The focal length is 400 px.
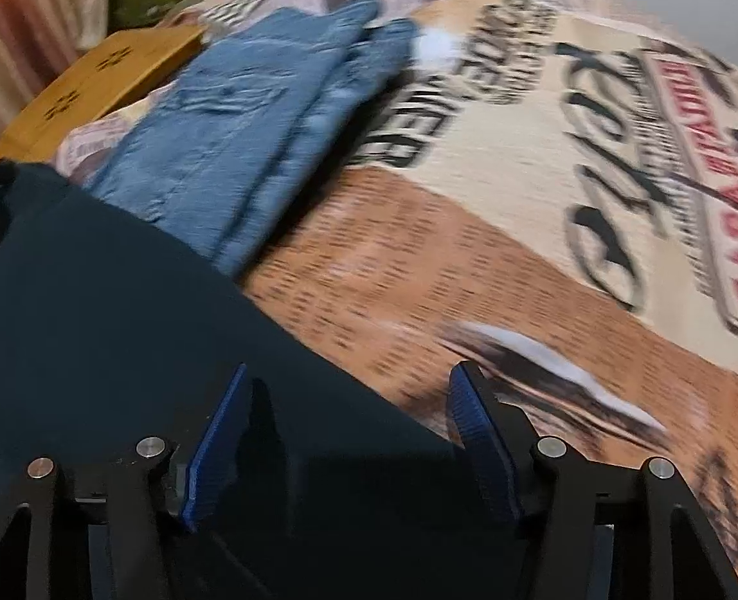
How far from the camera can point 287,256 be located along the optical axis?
7.39 inches

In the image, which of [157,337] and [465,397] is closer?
[465,397]

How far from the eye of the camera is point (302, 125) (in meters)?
0.19

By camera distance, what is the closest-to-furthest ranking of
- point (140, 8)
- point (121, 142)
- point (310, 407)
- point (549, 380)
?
point (310, 407), point (549, 380), point (121, 142), point (140, 8)

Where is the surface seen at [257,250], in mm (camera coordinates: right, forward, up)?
(-55, 188, 24)

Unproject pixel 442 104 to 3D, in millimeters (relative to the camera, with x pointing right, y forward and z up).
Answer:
(50, 237, 128)

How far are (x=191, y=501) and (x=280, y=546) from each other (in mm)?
56

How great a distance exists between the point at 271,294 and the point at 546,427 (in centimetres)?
13.7

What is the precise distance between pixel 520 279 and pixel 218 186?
0.16 m

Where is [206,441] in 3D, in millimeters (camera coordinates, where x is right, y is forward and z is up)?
(-35, 78, -32)

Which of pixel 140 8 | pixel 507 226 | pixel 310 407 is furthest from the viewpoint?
pixel 140 8

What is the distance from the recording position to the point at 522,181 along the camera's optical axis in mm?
211

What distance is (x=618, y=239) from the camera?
20.2 centimetres

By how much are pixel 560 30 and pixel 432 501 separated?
0.43m

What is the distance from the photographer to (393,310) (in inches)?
6.72

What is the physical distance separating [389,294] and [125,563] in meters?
0.15

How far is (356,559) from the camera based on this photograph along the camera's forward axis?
10.5 cm

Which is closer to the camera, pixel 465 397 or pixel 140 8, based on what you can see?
pixel 465 397

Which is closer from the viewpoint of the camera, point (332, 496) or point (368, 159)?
point (332, 496)

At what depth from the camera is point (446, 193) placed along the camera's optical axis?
0.662ft

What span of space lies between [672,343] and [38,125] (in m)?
0.88

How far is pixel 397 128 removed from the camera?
0.739 ft

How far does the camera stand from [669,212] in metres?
0.21
